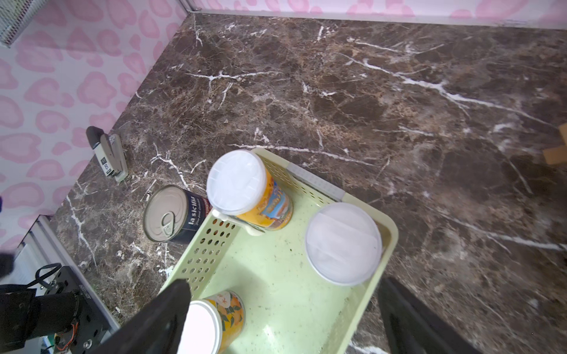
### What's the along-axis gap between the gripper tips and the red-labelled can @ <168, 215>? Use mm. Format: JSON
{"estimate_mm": 157}

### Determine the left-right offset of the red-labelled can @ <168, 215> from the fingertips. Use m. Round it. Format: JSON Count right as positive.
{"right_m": -0.16}

